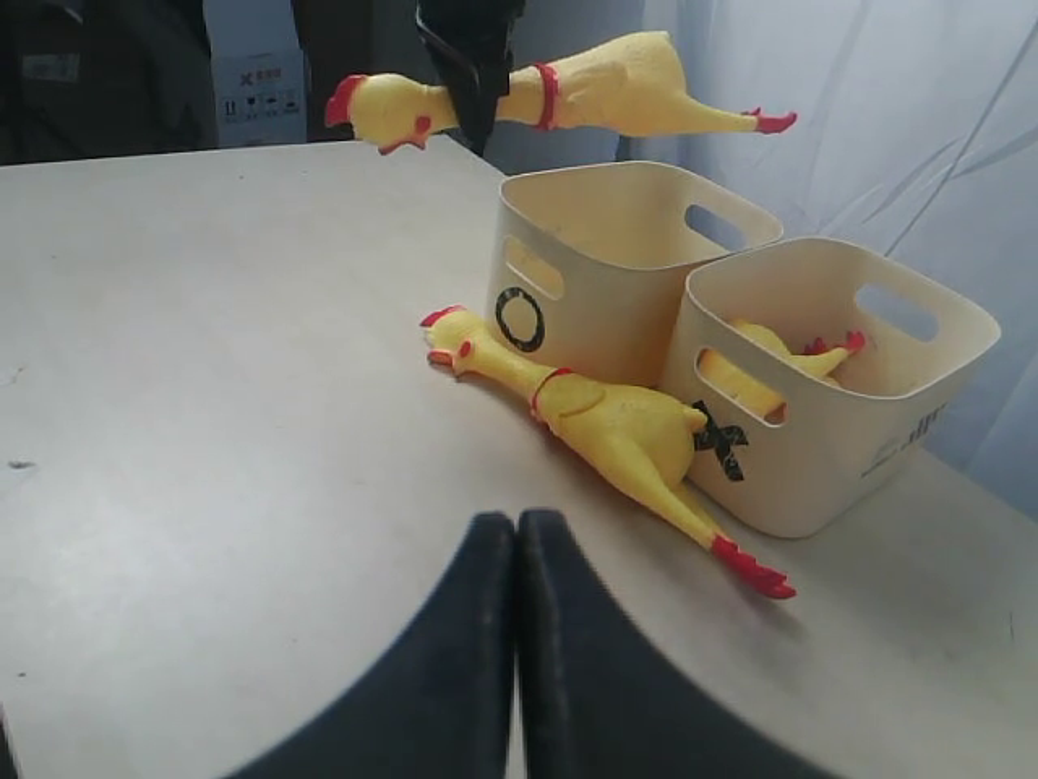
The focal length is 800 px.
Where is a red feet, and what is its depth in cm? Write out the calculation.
Pixel: (766, 580)
Opposite edges: (712, 545), (793, 597)
Span in the image = sqrt((793 - 712)^2 + (597 - 545)^2) = 96 px
True span: about 6.4 cm
Depth = focal length * true span / span in the image = 800 * 6.4 / 96 = 53.3 cm
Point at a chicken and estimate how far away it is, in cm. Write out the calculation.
Pixel: (633, 434)
Opposite edges: (599, 471), (654, 391)
Span in the image = sqrt((654 - 599)^2 + (471 - 391)^2) = 97 px
True span: about 7.1 cm
Depth = focal length * true span / span in the image = 800 * 7.1 / 97 = 58.6 cm
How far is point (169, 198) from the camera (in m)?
0.860
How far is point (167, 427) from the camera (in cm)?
57.4
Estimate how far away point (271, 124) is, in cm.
185.3
